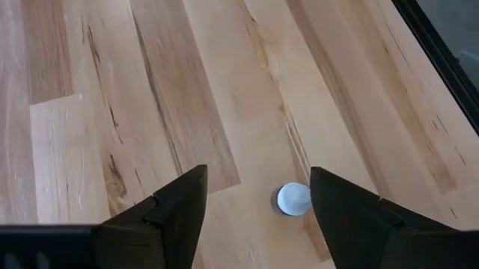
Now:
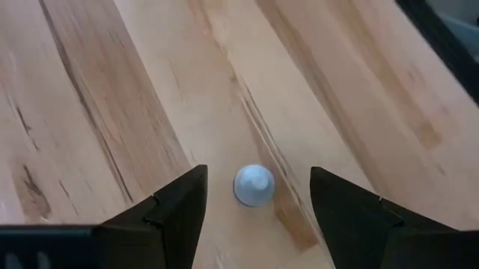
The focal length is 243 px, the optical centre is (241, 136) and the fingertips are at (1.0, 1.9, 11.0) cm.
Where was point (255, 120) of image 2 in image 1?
[296, 146]
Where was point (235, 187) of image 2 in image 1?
[278, 199]
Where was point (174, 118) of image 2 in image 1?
[229, 134]
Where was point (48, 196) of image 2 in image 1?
[125, 180]
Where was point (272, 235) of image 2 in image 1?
[299, 244]
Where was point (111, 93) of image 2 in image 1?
[181, 105]
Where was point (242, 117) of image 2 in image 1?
[285, 141]
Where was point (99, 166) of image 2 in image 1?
[166, 163]
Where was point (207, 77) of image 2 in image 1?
[260, 103]
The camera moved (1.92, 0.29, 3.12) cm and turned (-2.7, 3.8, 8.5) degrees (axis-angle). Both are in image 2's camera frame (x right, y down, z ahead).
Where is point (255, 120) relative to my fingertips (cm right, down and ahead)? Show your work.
In image 1: (296, 146)
Lens distortion: small
Corrected for the turn = (296, 146) rotated by (2.7, -3.8, -8.5) degrees = (279, 128)
Parallax in x = 279 - 255 = 24 px
Pixels from centre = 279 - 241 = 38 px
Depth = (focal length * move right - pixels from centre * move ahead) / parallax = (243 * 1.92 - 38 * 3.12) / 24 = (466.56 - 118.56) / 24 = 348 / 24 = 14.5 cm
Right of the camera = (x - centre x) * depth / focal length = (255 - 241) * 14.5 / 243 = 0.8 cm
Down from the camera = (y - centre y) * depth / focal length = (120 - 136) * 14.5 / 243 = -1.0 cm
Offset = (right, down, depth) - fingertips = (0.8, -1.0, 14.5) - (1.0, 1.9, 11.0) = (-0.2, -2.9, 3.5) cm
Between the fingers? no
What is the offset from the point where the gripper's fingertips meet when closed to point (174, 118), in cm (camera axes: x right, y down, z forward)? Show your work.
In image 1: (229, 134)
Lens distortion: small
Corrected for the turn = (229, 134) rotated by (2.7, -3.8, -8.5) degrees = (212, 126)
Parallax in x = 212 - 174 = 38 px
Pixels from centre = 212 - 241 = -29 px
Depth = (focal length * move right - pixels from centre * move ahead) / parallax = (243 * 1.92 - (-29) * 3.12) / 38 = (466.56 - (-90.48)) / 38 = 557.04 / 38 = 14.7 cm
Right of the camera = (x - centre x) * depth / focal length = (174 - 241) * 14.7 / 243 = -4.1 cm
Down from the camera = (y - centre y) * depth / focal length = (118 - 136) * 14.7 / 243 = -1.1 cm
Offset = (right, down, depth) - fingertips = (-4.1, -1.1, 14.7) - (1.0, 1.9, 11.0) = (-5.1, -3.0, 3.7) cm
Between the fingers? no
